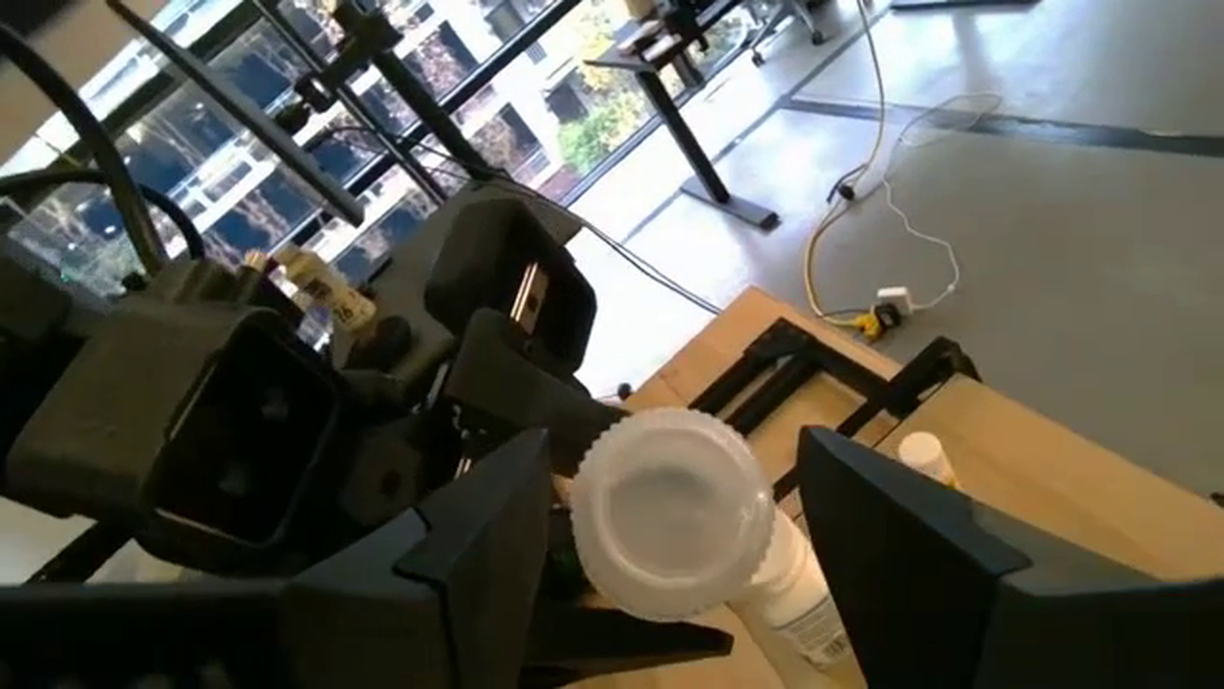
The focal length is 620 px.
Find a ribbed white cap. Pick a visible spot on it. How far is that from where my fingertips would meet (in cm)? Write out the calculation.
Where the fingertips would meet: at (685, 451), depth: about 10.9 cm
Ribbed white cap: at (668, 515), depth: about 9.9 cm
Ahead = object depth - fingertip depth = 9.9 - 10.9 = -1.0 cm
Right of the fingertips: about -0.4 cm
Down from the fingertips: about 0.9 cm
Distance = sqrt(ahead^2 + right^2 + down^2) = sqrt((-1.0)^2 + (-0.4)^2 + 0.9^2) = 1.4 cm
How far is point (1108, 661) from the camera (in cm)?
4.7
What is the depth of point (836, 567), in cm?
9.1
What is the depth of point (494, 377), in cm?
15.4
